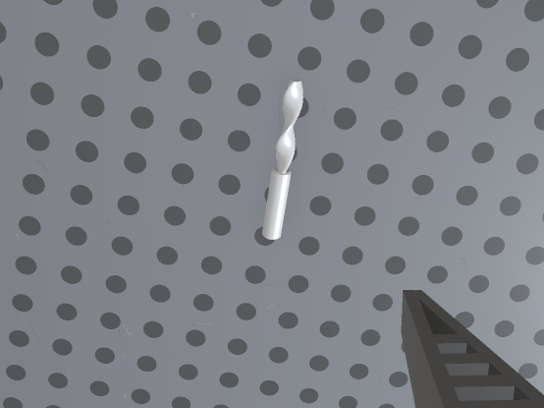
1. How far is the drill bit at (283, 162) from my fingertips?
The drill bit at (283, 162) sits 10.0 centimeters from the gripper's fingertips.
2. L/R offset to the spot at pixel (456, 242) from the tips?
The arm's lateral step to align the jaws with the spot at pixel (456, 242) is 8.9 centimeters to the right.
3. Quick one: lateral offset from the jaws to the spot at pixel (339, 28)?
The left/right displacement of the spot at pixel (339, 28) relative to the tool tip is 3.8 centimeters to the right.
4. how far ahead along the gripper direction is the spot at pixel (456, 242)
Moving straight along its axis, the tool tip reaches the level of the spot at pixel (456, 242) after 10.5 centimeters.
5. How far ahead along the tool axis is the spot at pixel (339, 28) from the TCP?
The gripper's remaining advance to be level with the spot at pixel (339, 28) is 10.4 centimeters.
